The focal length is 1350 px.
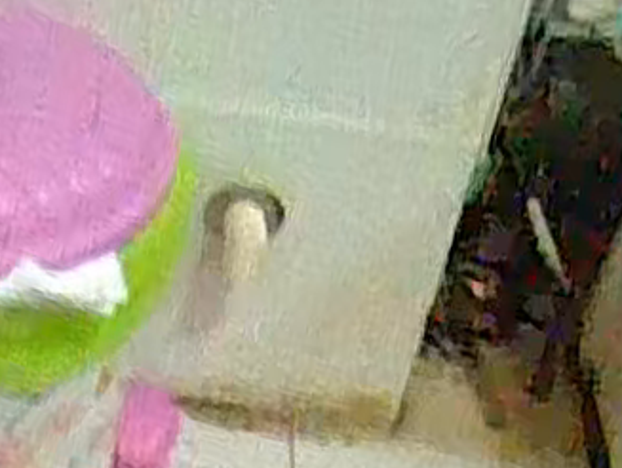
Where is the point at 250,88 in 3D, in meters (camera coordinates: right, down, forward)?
(-0.038, -0.089, 0.843)

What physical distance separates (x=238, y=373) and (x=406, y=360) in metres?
0.126

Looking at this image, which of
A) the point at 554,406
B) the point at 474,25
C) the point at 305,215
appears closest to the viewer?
the point at 474,25

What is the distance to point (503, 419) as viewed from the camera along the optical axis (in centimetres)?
104.5

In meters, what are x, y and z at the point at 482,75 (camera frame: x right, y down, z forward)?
(0.110, -0.101, 0.889)

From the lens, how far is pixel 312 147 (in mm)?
892

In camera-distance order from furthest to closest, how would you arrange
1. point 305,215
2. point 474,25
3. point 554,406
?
point 554,406
point 305,215
point 474,25

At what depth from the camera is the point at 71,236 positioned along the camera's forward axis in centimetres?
67.0

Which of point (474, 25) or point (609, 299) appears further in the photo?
point (609, 299)

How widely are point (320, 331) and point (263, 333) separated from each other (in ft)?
0.143

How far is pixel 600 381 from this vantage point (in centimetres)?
102.4

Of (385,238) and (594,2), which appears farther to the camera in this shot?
(385,238)

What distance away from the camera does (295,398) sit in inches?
40.46

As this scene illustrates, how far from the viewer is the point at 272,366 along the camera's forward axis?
1006 mm

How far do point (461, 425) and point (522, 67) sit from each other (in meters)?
0.288

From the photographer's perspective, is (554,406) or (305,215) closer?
(305,215)

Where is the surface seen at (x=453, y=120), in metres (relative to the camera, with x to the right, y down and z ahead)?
(0.092, -0.073, 0.895)

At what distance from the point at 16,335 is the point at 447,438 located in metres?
0.467

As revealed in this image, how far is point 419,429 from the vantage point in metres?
1.043

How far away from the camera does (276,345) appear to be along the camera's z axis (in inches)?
39.35

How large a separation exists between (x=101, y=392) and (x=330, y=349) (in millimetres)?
300

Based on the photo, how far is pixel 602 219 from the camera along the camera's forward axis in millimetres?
967

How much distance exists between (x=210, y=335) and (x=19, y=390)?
289 mm
